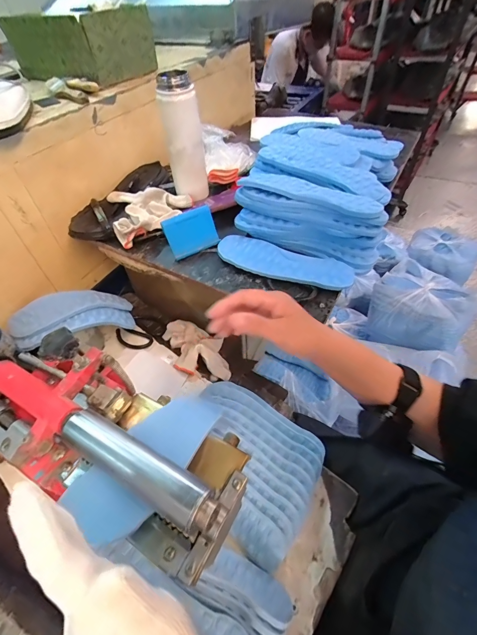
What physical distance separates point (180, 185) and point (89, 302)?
32.0 cm

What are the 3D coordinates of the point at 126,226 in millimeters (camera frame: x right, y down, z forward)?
(-208, -170, 573)

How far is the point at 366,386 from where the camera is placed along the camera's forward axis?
349 millimetres

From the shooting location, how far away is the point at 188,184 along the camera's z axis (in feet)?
2.209

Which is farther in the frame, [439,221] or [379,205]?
[439,221]

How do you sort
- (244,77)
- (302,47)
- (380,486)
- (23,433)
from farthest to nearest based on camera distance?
(302,47) → (244,77) → (380,486) → (23,433)

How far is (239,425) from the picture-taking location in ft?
1.689

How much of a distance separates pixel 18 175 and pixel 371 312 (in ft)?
3.466

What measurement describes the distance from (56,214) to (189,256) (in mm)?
290

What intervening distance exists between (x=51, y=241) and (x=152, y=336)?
0.285 m

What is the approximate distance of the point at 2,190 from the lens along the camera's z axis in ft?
1.722

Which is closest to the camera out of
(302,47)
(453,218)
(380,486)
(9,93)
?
(380,486)

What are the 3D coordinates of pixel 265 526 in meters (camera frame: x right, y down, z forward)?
(0.038, 0.287, 0.422)

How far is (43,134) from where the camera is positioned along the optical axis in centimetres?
55.0

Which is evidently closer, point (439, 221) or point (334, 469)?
point (334, 469)

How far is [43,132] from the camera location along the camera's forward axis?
548mm

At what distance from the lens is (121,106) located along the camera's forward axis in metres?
0.671

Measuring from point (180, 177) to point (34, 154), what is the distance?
267 mm

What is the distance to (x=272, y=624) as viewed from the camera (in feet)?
1.153

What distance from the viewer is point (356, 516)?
462mm

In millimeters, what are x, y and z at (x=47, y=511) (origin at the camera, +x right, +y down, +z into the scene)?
(-120, 123, 194)

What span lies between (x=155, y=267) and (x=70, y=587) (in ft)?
1.609

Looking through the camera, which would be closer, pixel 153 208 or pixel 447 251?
pixel 153 208
